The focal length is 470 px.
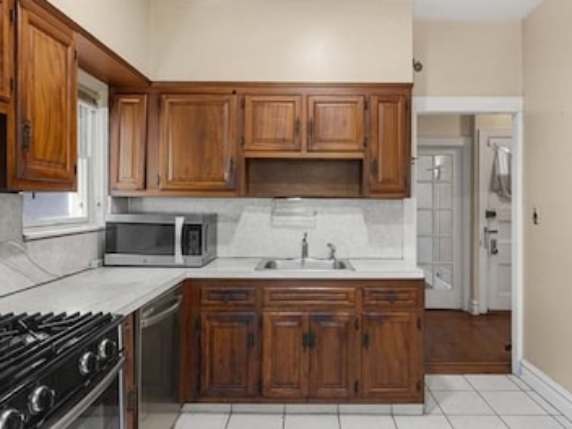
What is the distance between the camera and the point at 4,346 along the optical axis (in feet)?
4.66

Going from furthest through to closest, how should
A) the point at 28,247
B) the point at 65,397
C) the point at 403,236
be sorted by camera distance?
the point at 403,236 → the point at 28,247 → the point at 65,397

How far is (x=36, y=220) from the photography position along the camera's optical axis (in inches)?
101

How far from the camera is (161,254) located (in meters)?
3.16

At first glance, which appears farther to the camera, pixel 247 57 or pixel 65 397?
pixel 247 57

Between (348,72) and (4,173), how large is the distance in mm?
2315

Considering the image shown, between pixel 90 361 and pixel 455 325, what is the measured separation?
14.2 ft

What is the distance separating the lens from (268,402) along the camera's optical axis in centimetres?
304

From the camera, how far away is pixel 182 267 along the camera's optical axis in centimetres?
313

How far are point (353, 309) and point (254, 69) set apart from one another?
1.82m

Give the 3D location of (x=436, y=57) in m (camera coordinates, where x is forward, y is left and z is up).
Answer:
(3.65, -1.21, 1.26)

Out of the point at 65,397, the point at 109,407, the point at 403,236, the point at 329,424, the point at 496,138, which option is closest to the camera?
the point at 65,397

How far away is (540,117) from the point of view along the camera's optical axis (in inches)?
130

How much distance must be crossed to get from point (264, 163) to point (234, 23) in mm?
1027

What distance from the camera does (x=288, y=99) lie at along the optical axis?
3292 millimetres

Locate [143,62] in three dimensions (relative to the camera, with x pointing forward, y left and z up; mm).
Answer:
(3234, 962, 1043)

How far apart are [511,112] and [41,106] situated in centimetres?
327

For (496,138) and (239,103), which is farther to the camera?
(496,138)

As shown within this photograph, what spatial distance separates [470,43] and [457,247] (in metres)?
2.83

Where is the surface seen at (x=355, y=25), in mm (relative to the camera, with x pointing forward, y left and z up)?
(3308, -506, 1363)

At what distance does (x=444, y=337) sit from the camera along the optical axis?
15.1 ft

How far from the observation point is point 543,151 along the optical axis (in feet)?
10.7

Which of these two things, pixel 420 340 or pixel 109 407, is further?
pixel 420 340
